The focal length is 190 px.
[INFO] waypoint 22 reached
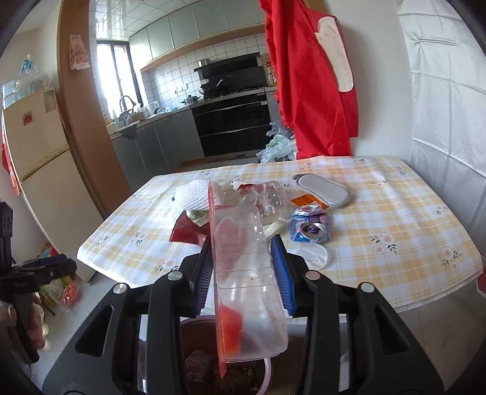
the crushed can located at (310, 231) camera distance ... 0.35 metres.
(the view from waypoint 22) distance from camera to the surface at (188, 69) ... 2.24 metres.
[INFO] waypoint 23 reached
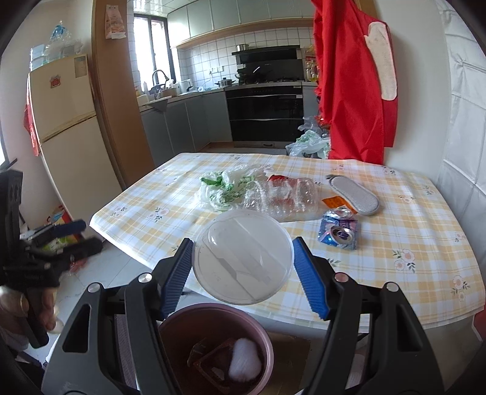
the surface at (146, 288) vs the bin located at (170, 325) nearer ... The surface at (146, 288).
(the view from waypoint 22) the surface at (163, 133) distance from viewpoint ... 2.00 metres.
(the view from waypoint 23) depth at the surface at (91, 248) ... 0.13 metres.
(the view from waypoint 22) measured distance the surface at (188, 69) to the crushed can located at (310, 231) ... 2.87 metres.
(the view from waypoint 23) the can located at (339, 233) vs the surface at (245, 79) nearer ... The can located at (339, 233).
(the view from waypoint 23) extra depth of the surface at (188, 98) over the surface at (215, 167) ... 1.14 metres.
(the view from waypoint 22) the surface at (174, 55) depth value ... 2.00 metres.
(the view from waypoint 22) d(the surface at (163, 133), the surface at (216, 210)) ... 2.20 metres.
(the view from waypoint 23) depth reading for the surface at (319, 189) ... 0.51 metres.
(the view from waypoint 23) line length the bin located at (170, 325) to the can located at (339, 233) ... 0.42 metres.
